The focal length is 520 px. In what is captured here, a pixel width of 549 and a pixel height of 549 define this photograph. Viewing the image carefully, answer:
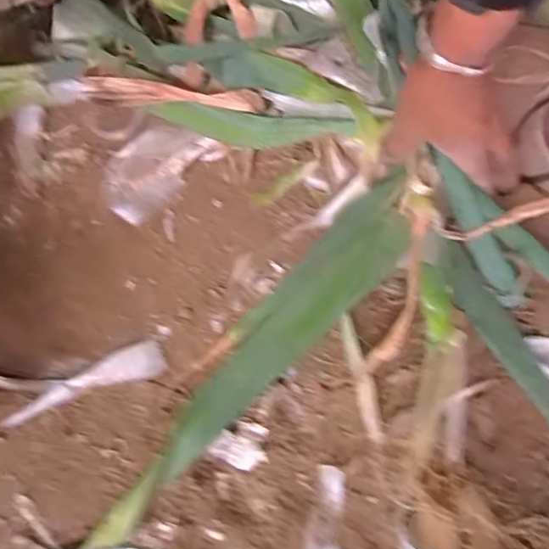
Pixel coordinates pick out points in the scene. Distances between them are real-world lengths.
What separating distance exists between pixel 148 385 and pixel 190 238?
0.119m

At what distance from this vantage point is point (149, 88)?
386 millimetres

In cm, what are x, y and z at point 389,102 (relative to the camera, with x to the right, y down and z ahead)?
(8.6, -12.9, 38.4)

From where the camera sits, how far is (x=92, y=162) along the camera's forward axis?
439mm

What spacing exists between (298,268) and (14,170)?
10.34 inches

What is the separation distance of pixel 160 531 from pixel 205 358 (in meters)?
0.121

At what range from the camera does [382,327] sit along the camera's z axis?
39.3 centimetres

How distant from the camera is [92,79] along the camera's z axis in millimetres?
378

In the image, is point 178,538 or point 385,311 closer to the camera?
point 178,538

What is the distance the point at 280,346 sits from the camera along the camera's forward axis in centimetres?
37.0

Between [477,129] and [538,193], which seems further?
[538,193]

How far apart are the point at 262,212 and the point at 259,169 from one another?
0.037 m

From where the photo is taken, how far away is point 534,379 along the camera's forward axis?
0.378 m

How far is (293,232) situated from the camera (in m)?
0.414

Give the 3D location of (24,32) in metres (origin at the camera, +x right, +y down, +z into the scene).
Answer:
(-0.227, -0.220, 0.463)

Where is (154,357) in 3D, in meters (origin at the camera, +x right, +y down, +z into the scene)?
(-0.091, 0.063, 0.394)

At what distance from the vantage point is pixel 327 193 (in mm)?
417

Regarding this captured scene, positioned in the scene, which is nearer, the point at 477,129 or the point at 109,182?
the point at 477,129

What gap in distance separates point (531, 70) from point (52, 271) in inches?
18.29

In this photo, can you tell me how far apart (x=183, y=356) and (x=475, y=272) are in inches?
9.23

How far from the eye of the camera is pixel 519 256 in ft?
1.174
